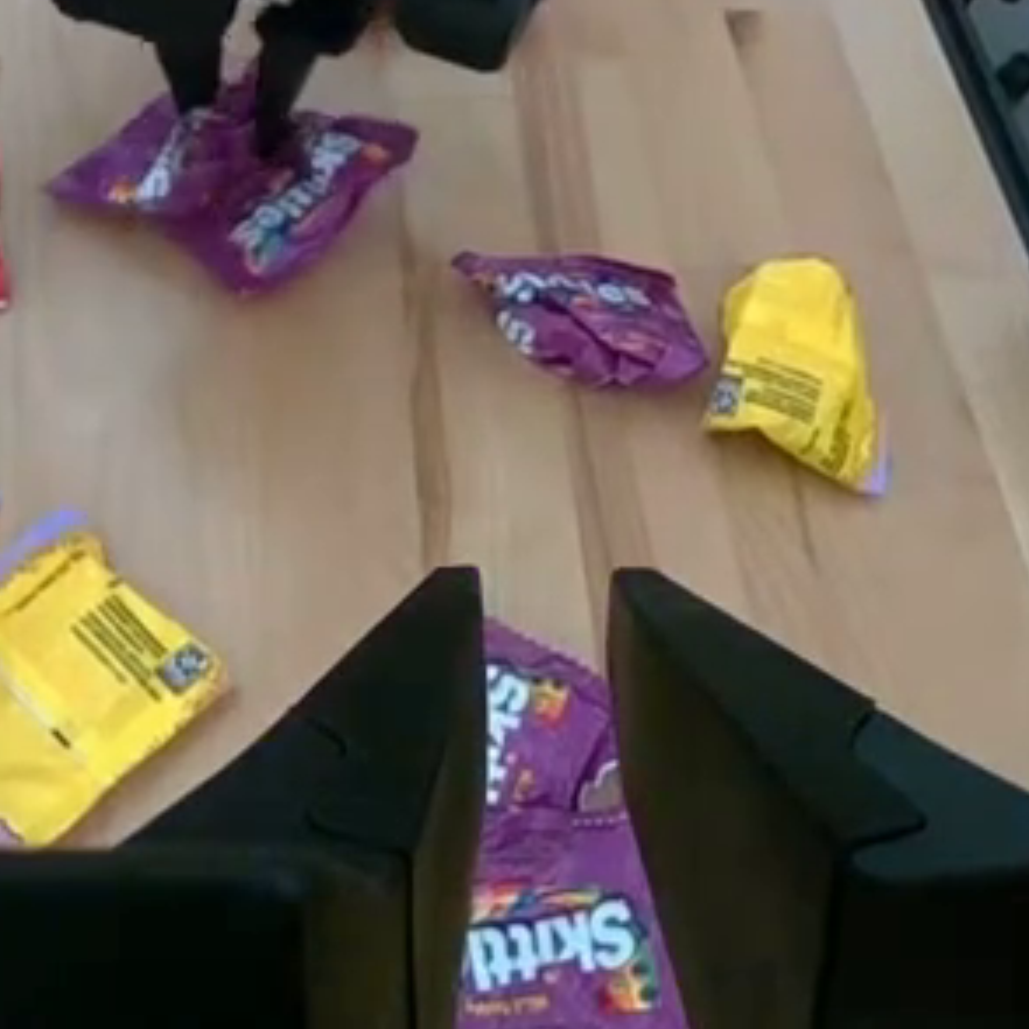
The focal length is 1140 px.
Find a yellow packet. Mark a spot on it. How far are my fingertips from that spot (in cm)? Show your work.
Where the fingertips would meet: pixel (566, 623), depth ≈ 11.0 cm
Yellow packet: pixel (789, 397), depth ≈ 34.5 cm
Forward = object depth − fingertip depth = 34.5 − 11.0 = 23.5 cm
Right of the fingertips ≈ 9.0 cm
Down from the fingertips ≈ -2.8 cm
Total distance = √(forward² + right² + down²) = √(23.5² + 9.0² + (-2.8)²) = 25.3 cm
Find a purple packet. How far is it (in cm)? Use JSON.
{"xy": [596, 323], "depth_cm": 36.1}
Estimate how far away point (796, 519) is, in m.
0.35
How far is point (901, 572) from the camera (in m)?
0.35
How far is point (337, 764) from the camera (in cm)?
6.6
